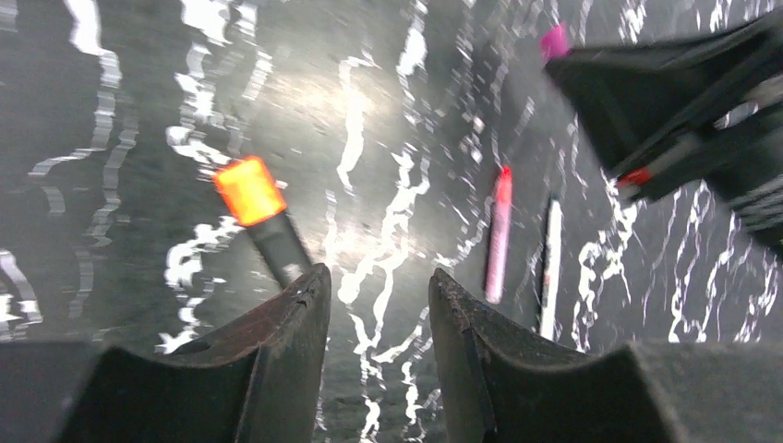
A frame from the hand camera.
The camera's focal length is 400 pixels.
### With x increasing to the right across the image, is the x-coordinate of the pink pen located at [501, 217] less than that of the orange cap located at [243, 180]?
no

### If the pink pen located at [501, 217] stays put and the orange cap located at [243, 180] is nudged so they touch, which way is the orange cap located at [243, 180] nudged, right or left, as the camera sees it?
right

